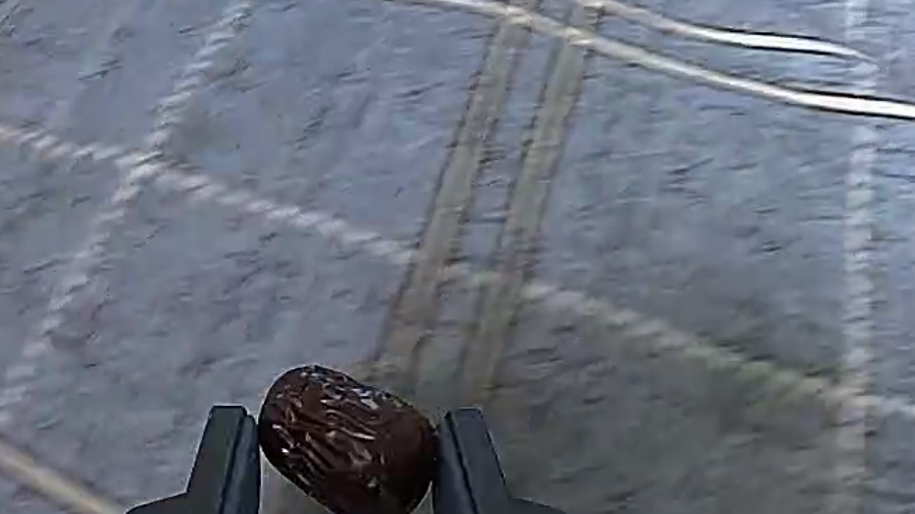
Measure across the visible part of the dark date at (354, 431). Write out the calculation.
Real size ~ 1.8 cm
Edge pixels: (311, 497), (383, 389)
Size in the image = sqrt((383 - 311)**2 + (497 - 389)**2) = 130 px
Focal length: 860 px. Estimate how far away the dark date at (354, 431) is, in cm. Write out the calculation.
Depth = focal length * real size / size in the image = 860 * 1.8 / 130 = 11.9 cm
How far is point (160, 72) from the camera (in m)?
0.209
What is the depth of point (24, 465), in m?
0.152
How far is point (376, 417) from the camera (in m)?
0.115
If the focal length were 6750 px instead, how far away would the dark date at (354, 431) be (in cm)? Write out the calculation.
Depth = focal length * real size / size in the image = 6750 * 1.8 / 130 = 93.5 cm
